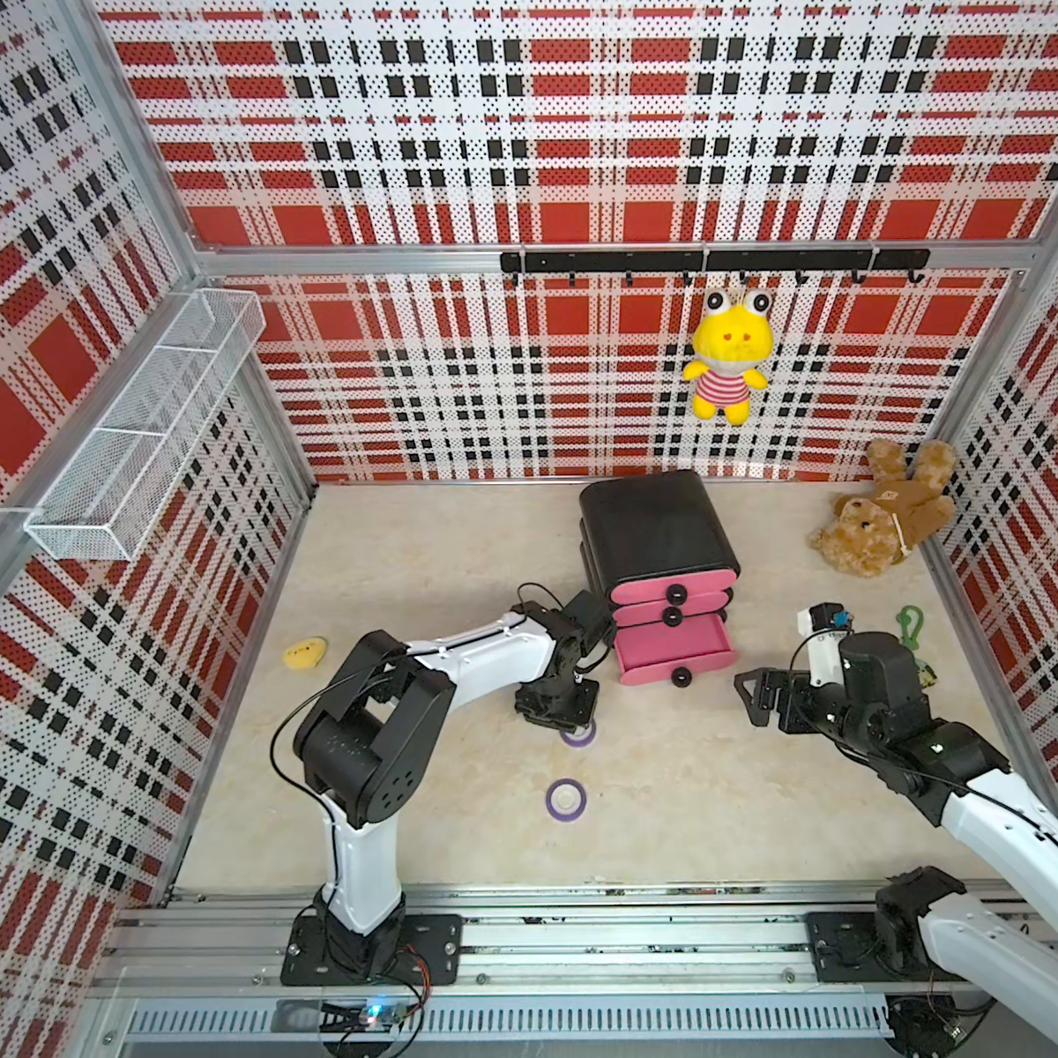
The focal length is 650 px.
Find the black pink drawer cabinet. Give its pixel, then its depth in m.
(661, 558), 0.924 m
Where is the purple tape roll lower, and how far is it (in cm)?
(566, 798), 86.6 cm
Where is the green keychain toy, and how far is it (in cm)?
(911, 617), 104.6 cm
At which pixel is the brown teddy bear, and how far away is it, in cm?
(864, 534), 104.4 cm
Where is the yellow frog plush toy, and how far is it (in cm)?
(731, 344), 93.7 cm
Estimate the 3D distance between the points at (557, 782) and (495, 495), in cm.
57.5
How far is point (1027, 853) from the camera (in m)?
0.487
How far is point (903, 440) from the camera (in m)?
1.201
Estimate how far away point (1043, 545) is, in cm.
94.3
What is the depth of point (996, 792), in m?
0.530
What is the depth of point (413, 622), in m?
1.077
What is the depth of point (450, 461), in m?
1.268
